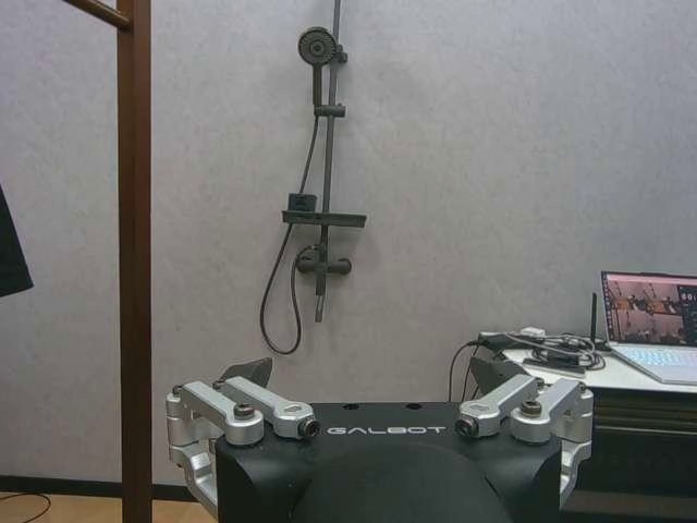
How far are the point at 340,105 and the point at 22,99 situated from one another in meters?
1.140

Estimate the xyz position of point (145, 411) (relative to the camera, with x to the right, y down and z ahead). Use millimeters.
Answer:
(-370, 260, 768)

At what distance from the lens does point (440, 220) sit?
1.526 m

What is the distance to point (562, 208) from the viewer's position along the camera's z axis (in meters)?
1.513

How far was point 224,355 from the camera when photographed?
1585 mm

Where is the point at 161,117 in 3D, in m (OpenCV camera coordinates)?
(-0.668, -0.531, 1.507)

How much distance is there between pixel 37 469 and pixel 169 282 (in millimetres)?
908

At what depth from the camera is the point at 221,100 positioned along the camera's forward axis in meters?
1.498

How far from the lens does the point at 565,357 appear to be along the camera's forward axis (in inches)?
47.02

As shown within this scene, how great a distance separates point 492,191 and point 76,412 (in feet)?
5.752

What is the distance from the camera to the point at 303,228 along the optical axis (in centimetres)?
152.8

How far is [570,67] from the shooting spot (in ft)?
4.806

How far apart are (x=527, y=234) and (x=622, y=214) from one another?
343 mm

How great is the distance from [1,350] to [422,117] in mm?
1776

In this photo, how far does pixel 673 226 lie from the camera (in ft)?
4.958

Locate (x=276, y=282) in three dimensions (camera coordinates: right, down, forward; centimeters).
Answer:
(-26.9, 5.6, 155.5)

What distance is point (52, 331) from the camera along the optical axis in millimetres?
1588

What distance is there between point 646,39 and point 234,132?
1.453 metres
